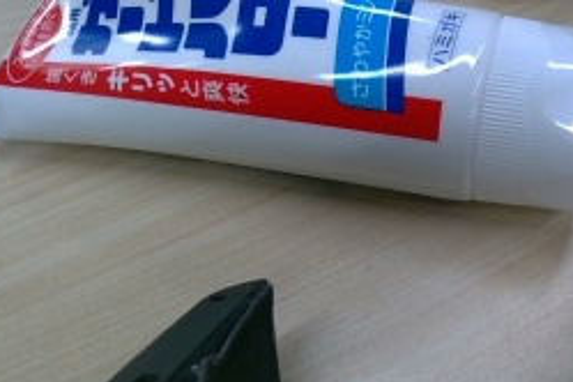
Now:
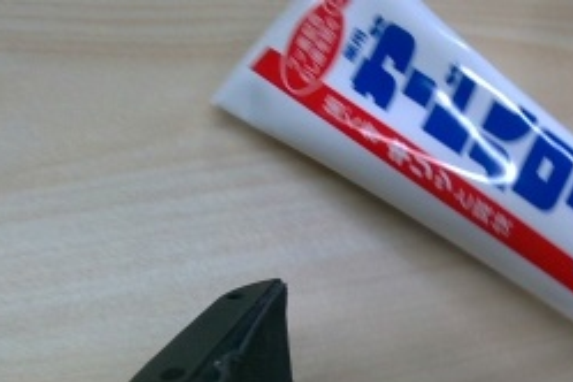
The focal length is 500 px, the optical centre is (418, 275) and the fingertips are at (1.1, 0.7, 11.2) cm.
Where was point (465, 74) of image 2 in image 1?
out of view
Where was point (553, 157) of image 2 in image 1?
[266, 3]
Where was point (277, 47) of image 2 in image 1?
[4, 56]
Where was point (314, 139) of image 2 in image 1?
[49, 115]
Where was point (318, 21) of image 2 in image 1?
[38, 20]
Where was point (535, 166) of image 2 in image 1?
[250, 20]
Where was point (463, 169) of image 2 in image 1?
[181, 61]
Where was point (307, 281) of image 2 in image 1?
[92, 267]
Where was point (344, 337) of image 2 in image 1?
[143, 310]
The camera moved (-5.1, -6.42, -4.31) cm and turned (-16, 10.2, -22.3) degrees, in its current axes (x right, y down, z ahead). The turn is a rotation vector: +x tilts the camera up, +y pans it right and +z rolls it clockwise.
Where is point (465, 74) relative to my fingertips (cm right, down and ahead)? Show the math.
In image 1: out of view, so can't triangulate
Estimated depth ≈ 12.1 cm
Right of the camera = (x - centre x) * depth / focal length = (465 - 418) * 12.1 / 500 = 1.1 cm
Down from the camera = (y - centre y) * depth / focal length = (74 - 275) * 12.1 / 500 = -4.9 cm
From the fingertips = (right, down, depth) - fingertips = (1.1, -4.9, 12.1) - (1.1, 0.7, 11.2) = (0.0, -5.6, 0.9) cm
Would the fingertips close on that exact spot? no
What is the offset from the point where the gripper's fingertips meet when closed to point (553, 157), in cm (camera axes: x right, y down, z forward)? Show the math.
In image 1: (266, 3)
Lens distortion: small
With the camera's turn undone = (266, 3) rotated by (16, -10.2, 22.3) degrees = (299, -317)
Parallax in y = -317 - 157 = -474 px
Pixels from centre = -317 - 275 = -592 px
Depth = (focal length * move down - pixels from centre * move ahead) / parallax = (500 * (-6.42) - (-592) * (-4.31)) / (-474) = (-3210 - 2551.52) / (-474) = -5761.52 / (-474) = 12.2 cm
Right of the camera = (x - centre x) * depth / focal length = (553 - 418) * 12.2 / 500 = 3.3 cm
Down from the camera = (y - centre y) * depth / focal length = (157 - 275) * 12.2 / 500 = -2.9 cm
From the fingertips = (right, down, depth) - fingertips = (3.3, -2.9, 12.2) - (1.1, 0.7, 11.2) = (2.2, -3.6, 1.0) cm
Would the fingertips close on that exact spot? no
